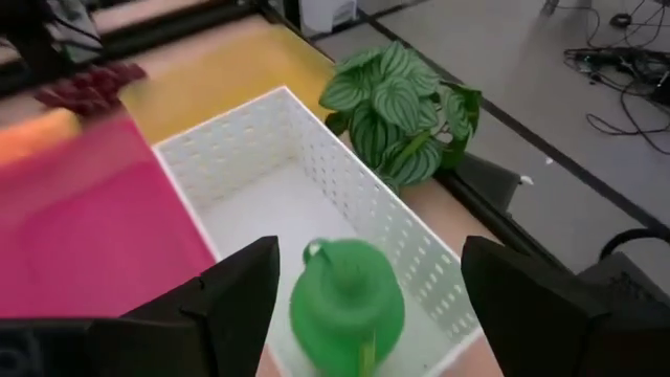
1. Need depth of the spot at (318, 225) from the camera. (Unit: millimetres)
398 mm
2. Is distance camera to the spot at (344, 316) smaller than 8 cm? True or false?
false
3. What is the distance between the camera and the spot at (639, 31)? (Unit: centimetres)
217.4 cm
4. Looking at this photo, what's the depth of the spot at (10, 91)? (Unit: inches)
20.9 in
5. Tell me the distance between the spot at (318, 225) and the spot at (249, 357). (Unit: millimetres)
317 mm
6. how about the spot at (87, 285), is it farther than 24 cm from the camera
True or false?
true
